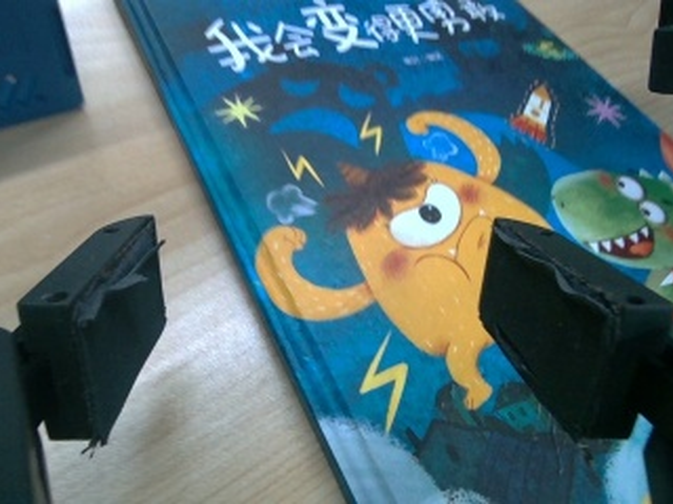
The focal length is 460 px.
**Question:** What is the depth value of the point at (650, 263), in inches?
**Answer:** 7.4 in

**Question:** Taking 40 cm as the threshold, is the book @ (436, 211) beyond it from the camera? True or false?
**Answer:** false

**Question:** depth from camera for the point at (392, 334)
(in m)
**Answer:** 0.144 m

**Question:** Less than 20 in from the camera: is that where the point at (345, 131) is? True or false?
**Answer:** true

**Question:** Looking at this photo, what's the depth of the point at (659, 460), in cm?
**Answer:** 7.0 cm

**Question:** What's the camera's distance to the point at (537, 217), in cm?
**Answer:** 18.5 cm

